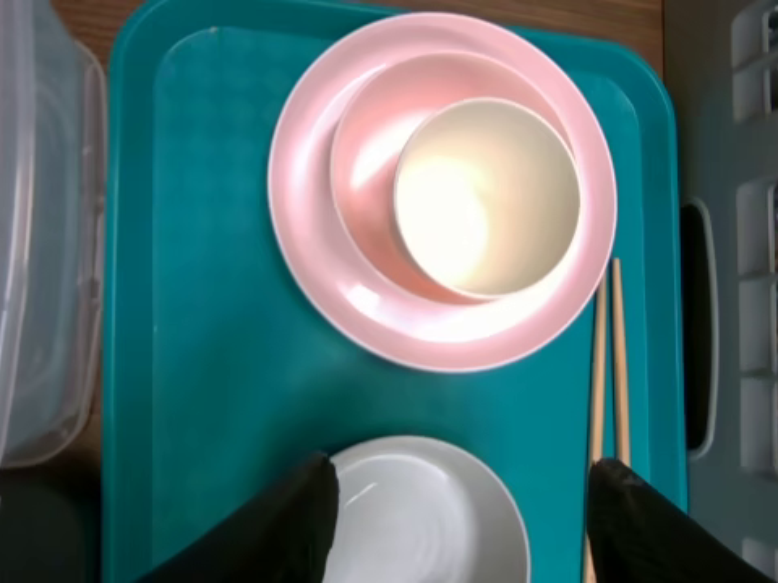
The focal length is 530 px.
[request] What left-right shift would put the TCP in line with the pale-pink plate @ [428, 334]? [m] A rough figure will do. Leave out the unit. Positive means right.
[reply] -0.02
[request] What's the approach-axis offset to the small white cup from the fingertips? [m] A rough figure will do. Leave out the unit.
[reply] 0.19
[request] Distance from the jaw tips to the pink bowl @ [436, 80] along the approach axis? [m] A rough figure will do. Leave out the unit.
[reply] 0.20
[request] With a tolerance of 0.03m, is the gripper pointed at the pink bowl @ [436, 80]?
[reply] no
[request] Tell me the along-axis distance from the gripper's tips to the pale-pink plate @ [428, 334]. [m] A rough figure will do. Leave out the unit.
[reply] 0.16
[request] Within 0.02m, is the end effector aimed at the small white cup?
[reply] no
